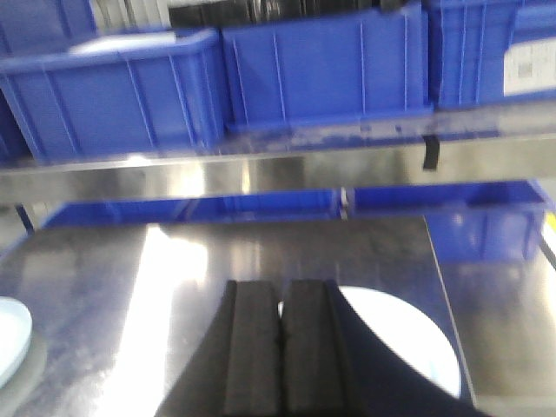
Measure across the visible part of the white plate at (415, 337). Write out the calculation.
True size ≈ 13.0 cm
Edge pixels: (354, 286), (460, 375)
Size in pixels = √((460 - 354)² + (375 - 286)²) = 138 px
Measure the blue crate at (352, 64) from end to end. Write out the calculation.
True size ≈ 32.6 cm
Edge pixels: (228, 78), (427, 56)
Size in pixels = √((427 - 228)² + (78 - 56)²) = 200 px
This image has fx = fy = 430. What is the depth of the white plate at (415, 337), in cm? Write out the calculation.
Distance from the camera = focal length × true size / size in pixels = 430 × 13.0 / 138 = 40.5 cm
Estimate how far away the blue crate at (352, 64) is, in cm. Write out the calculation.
Distance from the camera = focal length × true size / size in pixels = 430 × 32.6 / 200 = 70.1 cm
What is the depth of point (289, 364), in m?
0.084
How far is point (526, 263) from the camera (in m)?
1.107
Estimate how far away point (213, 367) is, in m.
0.083
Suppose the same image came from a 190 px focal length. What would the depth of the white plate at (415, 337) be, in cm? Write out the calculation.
Distance from the camera = focal length × true size / size in pixels = 190 × 13.0 / 138 = 17.9 cm
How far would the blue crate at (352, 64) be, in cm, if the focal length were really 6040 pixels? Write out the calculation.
Distance from the camera = focal length × true size / size in pixels = 6040 × 32.6 / 200 = 984.5 cm
